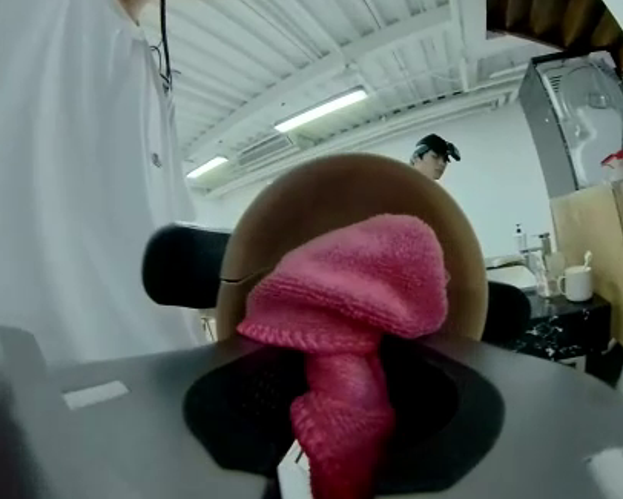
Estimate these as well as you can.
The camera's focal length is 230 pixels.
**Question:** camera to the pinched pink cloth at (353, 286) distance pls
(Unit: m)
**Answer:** 0.077

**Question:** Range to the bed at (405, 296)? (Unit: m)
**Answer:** not in this picture

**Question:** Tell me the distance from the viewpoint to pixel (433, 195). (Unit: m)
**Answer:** 0.084

